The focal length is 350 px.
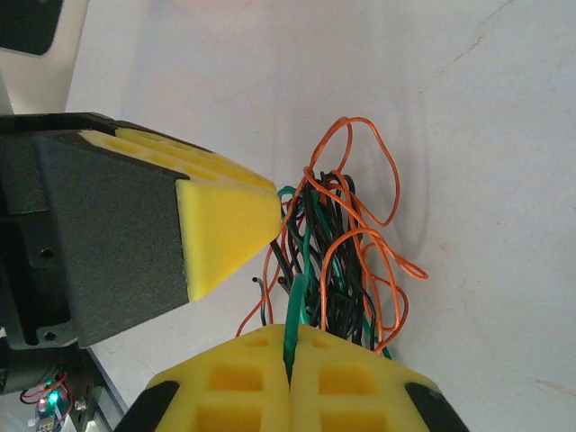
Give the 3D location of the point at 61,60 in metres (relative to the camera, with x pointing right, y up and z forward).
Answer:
(-0.378, 0.261, 0.589)

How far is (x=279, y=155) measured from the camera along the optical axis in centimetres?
23.7

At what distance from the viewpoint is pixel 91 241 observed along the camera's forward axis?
90mm

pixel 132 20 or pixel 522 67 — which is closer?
pixel 522 67

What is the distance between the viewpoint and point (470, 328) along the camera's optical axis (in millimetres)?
154

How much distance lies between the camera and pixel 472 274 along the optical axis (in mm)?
156

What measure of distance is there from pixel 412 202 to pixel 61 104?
655 mm

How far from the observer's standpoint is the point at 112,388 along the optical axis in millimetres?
357

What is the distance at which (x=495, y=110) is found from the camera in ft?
0.511

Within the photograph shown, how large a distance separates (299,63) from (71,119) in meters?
0.154

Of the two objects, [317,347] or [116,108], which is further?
[116,108]

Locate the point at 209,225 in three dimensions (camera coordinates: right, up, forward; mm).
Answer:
(-21, -3, 95)

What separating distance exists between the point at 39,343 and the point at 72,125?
2.78 inches

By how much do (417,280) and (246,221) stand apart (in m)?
0.104

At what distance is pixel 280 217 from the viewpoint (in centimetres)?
11.8

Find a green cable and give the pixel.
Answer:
[297,298]

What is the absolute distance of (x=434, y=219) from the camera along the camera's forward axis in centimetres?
16.9

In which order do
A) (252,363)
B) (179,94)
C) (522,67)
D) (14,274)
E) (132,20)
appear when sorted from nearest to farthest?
(252,363), (14,274), (522,67), (179,94), (132,20)
